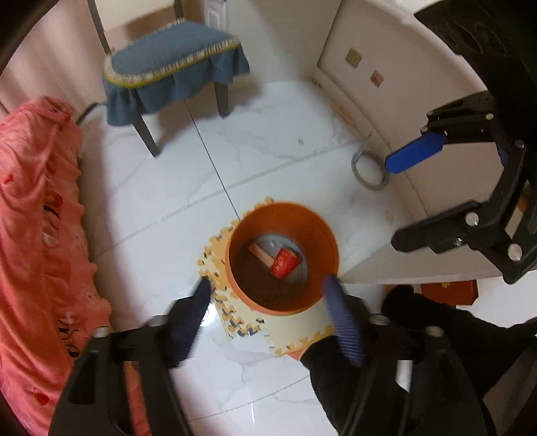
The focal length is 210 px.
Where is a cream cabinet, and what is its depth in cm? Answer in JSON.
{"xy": [385, 100], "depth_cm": 65.3}
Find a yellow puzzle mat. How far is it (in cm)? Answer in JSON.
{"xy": [234, 318], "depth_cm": 62.0}
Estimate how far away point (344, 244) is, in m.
0.744
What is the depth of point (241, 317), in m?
0.617
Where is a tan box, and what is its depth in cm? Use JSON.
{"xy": [260, 253], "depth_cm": 60.0}
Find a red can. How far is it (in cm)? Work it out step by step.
Pixel: (284, 262)
Opposite edges: (274, 258), (293, 270)
Size in the image = sqrt((293 - 274)**2 + (270 - 258)**2) = 22 px
Actual size ~ 6.3 cm
Distance from the camera = focal length * actual size / size in the image = 210 * 6.3 / 22 = 60.1 cm
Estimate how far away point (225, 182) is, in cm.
75.4
